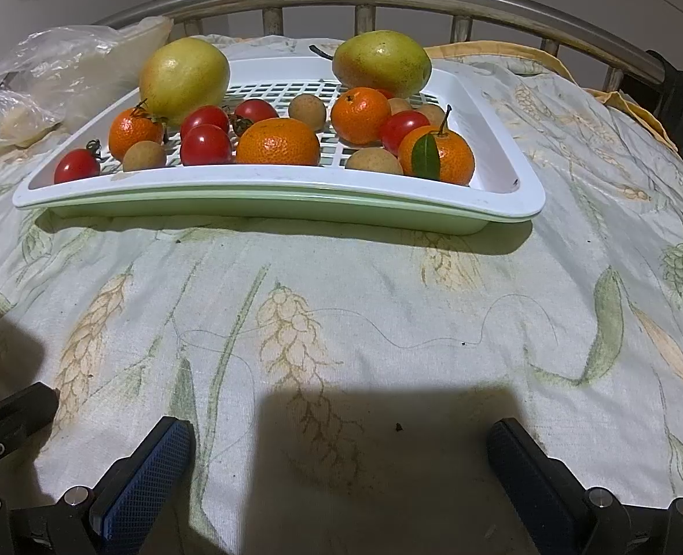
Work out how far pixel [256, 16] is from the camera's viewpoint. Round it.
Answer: 17 inches
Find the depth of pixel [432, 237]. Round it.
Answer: 7 inches
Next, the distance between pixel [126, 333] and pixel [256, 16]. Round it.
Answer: 21 inches
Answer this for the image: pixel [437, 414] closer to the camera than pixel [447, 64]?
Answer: Yes
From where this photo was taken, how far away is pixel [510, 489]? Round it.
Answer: 3 inches
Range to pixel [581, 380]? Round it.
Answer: 4 inches
